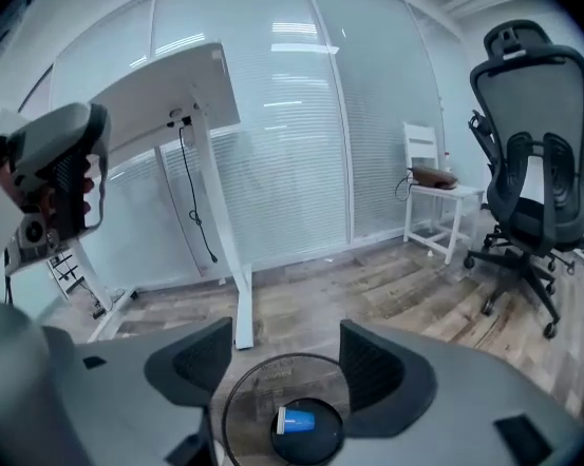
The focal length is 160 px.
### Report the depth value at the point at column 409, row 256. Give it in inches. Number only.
37.8

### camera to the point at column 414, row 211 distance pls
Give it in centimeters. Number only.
124.8

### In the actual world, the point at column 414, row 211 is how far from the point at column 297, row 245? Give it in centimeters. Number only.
111.8

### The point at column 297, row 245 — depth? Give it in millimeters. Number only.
1063

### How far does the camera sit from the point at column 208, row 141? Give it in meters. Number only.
0.470

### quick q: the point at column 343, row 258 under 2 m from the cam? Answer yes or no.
yes

